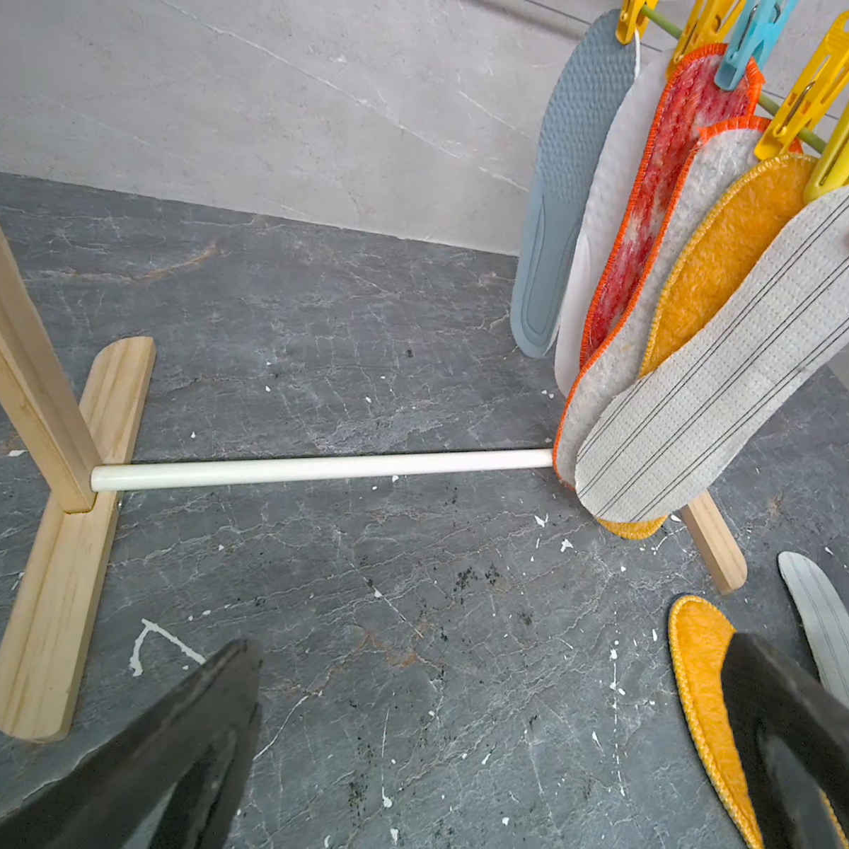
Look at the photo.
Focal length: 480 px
* **the insole located at (681, 422) lateral side:** right
* **fingertips to the insole located at (681, 422) along approach axis:** 17 cm
